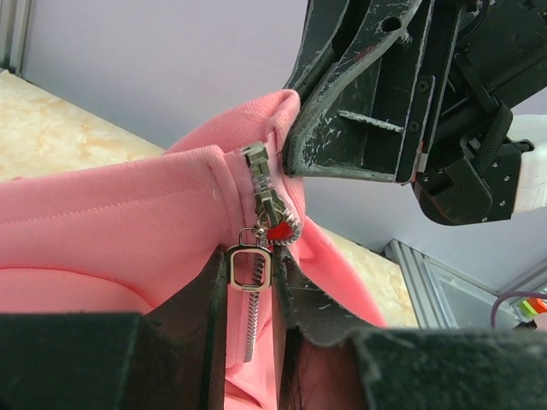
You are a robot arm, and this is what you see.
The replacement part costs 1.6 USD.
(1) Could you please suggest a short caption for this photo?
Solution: Robot grippers handling a zipper on pink fabric
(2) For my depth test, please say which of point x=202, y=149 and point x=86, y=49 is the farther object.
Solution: Point x=86, y=49.
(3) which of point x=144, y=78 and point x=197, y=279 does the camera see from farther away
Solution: Point x=144, y=78.
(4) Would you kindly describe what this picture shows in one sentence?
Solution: Dark gripper jaws in the foreground are at the metal zipper pull of a pink fabric item, while another black gripper holds the fabric's top edge above a pale tan surface.
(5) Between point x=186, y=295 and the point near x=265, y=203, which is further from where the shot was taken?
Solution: The point near x=265, y=203.
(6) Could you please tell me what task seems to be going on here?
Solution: Working a zipper on pink fabric
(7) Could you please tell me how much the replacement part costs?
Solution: The replacement part costs 1.6 USD.
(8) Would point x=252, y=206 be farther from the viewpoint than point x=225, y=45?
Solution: No.
